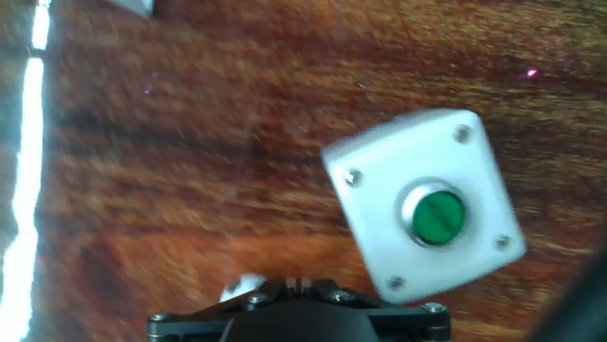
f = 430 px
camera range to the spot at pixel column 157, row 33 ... 10 in
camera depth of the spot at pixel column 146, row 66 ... 10 in
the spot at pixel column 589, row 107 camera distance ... 10 in
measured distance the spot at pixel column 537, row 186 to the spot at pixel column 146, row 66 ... 10 in
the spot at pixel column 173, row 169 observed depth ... 10 in
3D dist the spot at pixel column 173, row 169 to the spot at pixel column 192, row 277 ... 3 in
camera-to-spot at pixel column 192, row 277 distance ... 11 in
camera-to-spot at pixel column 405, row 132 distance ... 8 in
